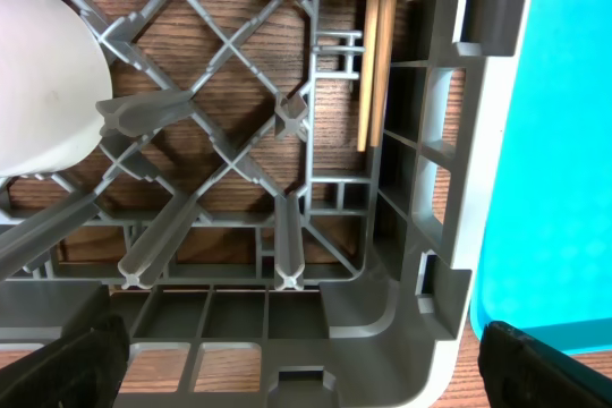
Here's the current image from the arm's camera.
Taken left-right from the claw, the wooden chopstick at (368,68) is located 1 inch to the right.
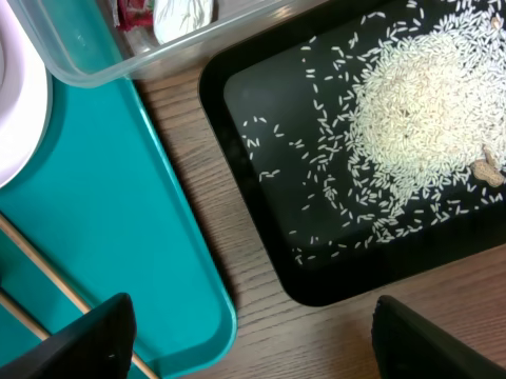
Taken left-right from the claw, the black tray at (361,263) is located 3 inches to the right.
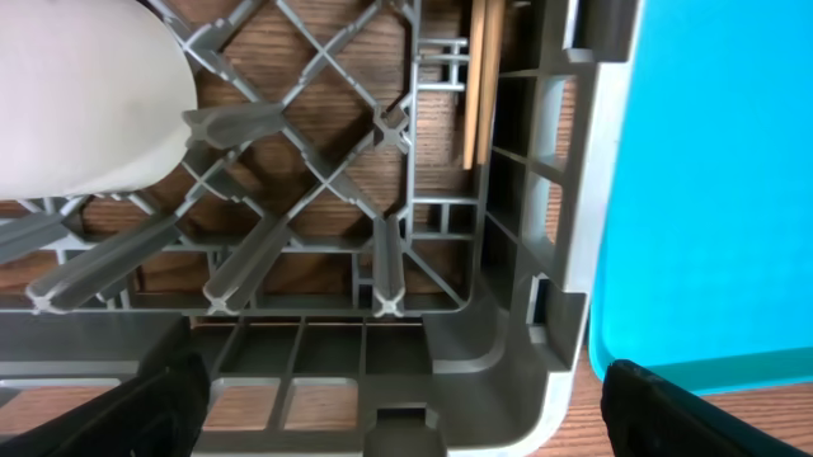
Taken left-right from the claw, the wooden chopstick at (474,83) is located 1 inch to the right.
